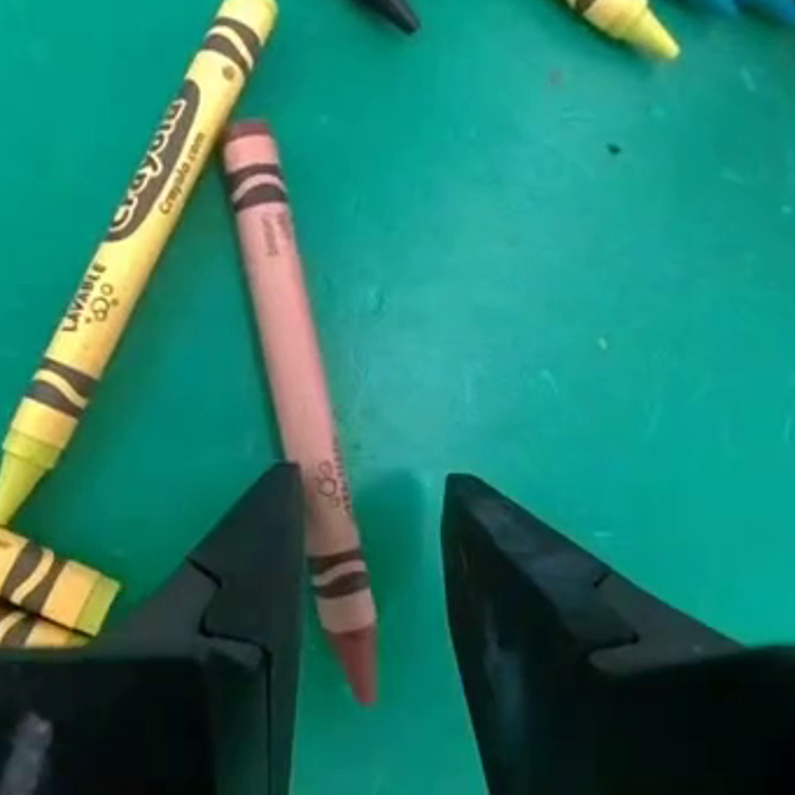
After spinning the image a half circle, would the yellow crayon at [129, 231] lie right or left of centre? Right
If the brown crayon at [294, 376] were shoved straight toward the yellow crayon at [129, 231], which way would it slide in the camera's view, right or left? Left
